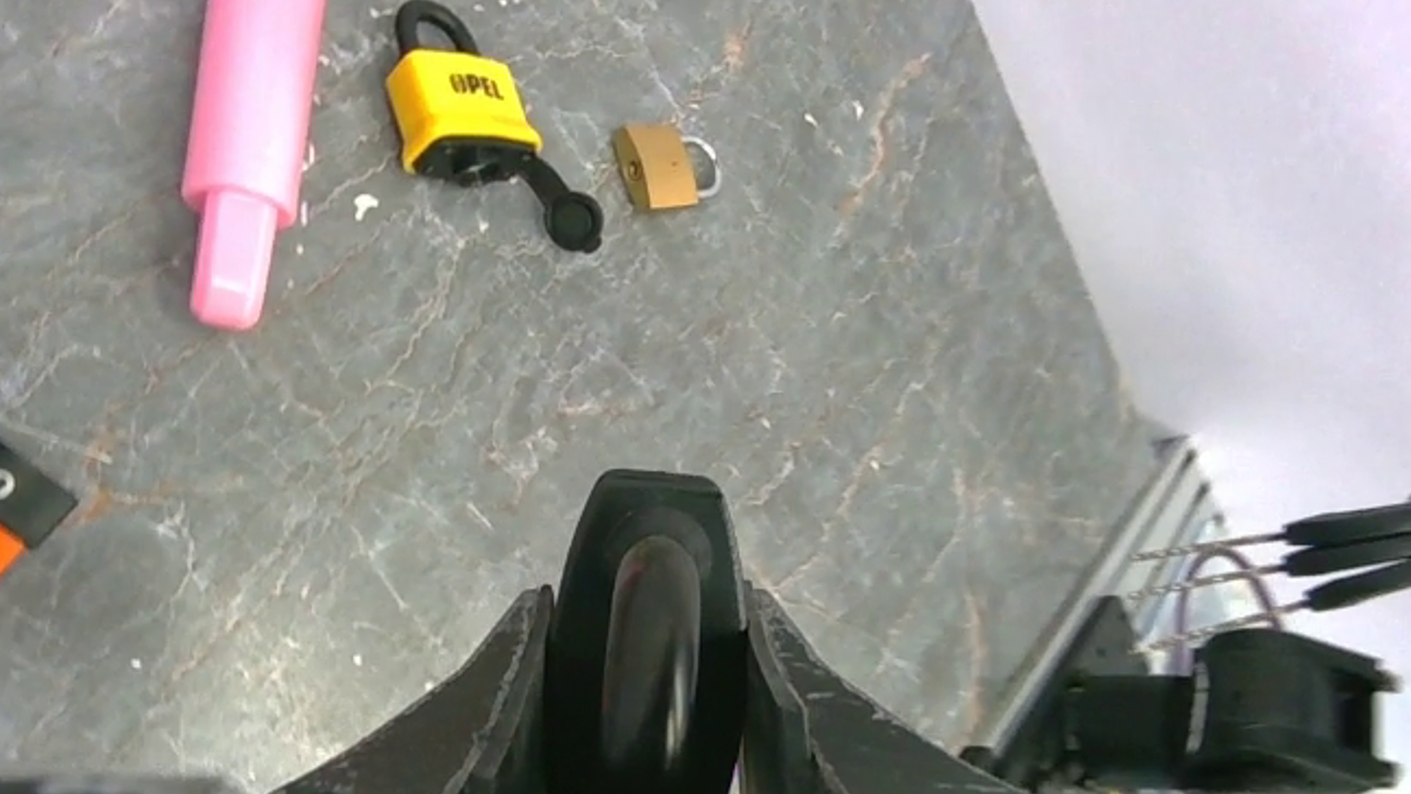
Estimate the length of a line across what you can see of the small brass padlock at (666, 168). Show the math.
True size ≈ 3.8 cm
Edge pixels: (666, 125), (666, 208)
Size in the image = 208 - 125 = 83 px
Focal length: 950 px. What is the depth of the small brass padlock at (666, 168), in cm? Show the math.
Distance from the camera = focal length × true size / size in the image = 950 × 3.8 / 83 = 43.5 cm
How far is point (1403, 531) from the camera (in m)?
0.197
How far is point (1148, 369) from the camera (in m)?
0.728
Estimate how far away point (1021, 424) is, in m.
0.587
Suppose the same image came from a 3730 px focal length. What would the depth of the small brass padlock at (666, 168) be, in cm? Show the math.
Distance from the camera = focal length × true size / size in the image = 3730 × 3.8 / 83 = 170.8 cm
